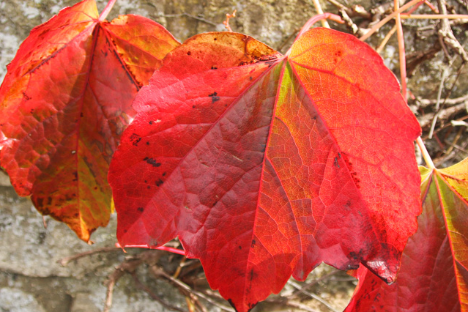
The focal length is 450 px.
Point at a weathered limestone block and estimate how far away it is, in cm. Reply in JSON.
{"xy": [13, 236], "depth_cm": 31.5}
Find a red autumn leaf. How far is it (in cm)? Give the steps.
Location: (269, 160)
Edge pixels: (111, 165), (414, 160)
Apparent size = sqrt((414 - 111)^2 + (165 - 160)^2) = 303 px
Actual size: about 11.3 cm
Distance from the camera = focal length * actual size / apparent size = 450 * 11.3 / 303 = 16.8 cm
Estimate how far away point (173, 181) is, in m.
0.171
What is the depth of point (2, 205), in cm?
31.4
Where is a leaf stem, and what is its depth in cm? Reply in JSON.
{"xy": [401, 44], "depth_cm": 21.7}
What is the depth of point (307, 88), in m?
0.171
